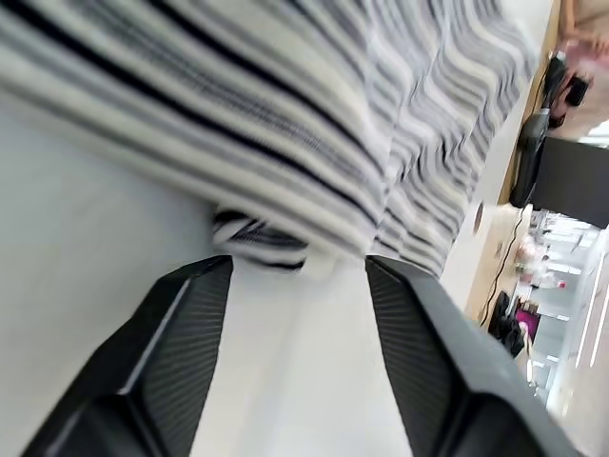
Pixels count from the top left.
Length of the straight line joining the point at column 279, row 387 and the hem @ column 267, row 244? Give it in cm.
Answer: 8.0 centimeters or so.
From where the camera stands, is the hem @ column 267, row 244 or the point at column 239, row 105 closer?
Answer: The point at column 239, row 105 is in front.
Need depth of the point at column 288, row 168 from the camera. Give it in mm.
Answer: About 81 millimeters.
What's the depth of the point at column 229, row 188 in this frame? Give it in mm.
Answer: It's 81 millimeters away.
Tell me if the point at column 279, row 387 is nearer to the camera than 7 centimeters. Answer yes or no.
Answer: No.
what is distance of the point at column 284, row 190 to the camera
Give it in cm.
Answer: Around 8.3 centimeters.
